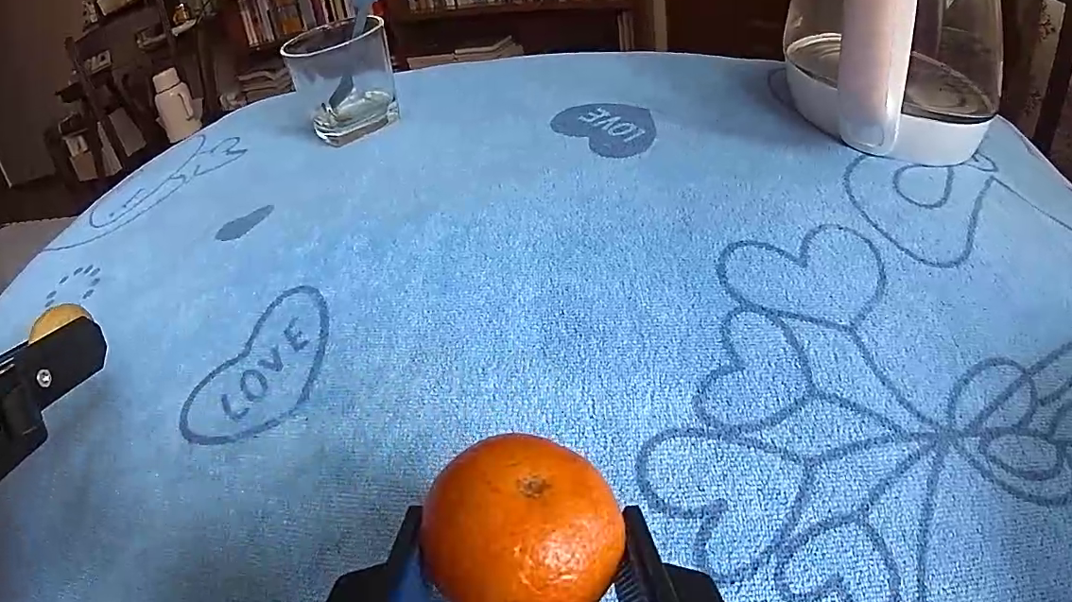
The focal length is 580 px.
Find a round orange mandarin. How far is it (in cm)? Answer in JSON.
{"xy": [524, 532], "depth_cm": 9.5}
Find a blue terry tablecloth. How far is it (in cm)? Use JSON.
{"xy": [527, 251], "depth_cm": 23.9}
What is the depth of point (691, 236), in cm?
23.1
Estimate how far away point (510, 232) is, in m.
0.250
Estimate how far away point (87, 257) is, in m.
0.302
